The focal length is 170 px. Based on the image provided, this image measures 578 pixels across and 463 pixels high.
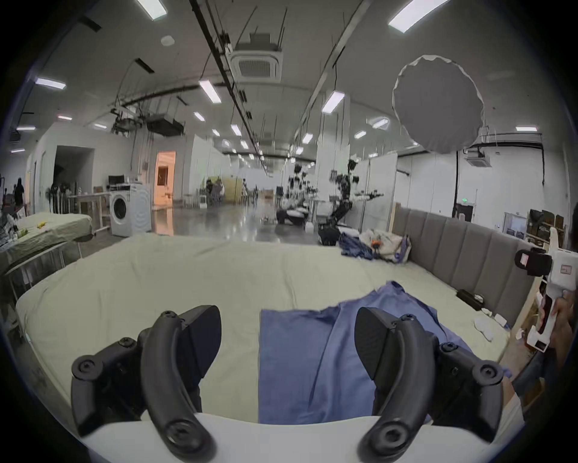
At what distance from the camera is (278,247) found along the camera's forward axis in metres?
1.058

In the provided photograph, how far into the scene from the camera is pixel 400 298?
53.5 cm

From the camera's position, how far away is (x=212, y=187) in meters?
6.684

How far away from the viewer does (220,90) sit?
4363 mm

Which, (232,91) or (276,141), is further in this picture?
(276,141)

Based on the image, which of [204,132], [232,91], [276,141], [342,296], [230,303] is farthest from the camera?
[276,141]

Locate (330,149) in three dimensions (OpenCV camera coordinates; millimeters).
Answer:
(1567, -3163, 5899)

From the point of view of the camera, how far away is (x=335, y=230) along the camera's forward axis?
272.6 cm

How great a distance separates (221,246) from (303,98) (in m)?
7.256

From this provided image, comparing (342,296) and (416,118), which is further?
(416,118)

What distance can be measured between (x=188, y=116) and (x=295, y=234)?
7100mm

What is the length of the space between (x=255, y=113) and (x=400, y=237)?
8377 mm

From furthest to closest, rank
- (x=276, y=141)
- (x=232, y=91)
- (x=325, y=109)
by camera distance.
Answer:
1. (x=276, y=141)
2. (x=325, y=109)
3. (x=232, y=91)

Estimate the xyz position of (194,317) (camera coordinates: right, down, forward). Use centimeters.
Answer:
(-5.2, 4.7, 7.7)

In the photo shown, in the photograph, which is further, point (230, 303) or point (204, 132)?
point (204, 132)

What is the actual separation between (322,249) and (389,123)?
843.3cm

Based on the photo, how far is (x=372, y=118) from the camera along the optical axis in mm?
6014

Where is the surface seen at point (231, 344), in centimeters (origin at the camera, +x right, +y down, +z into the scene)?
(-13.1, 25.9, 32.3)

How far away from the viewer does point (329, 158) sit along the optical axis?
5960 mm

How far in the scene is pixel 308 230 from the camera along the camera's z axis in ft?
12.536

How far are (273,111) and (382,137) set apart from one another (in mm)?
5450

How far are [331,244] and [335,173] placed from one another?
4.125 metres

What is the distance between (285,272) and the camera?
736 millimetres
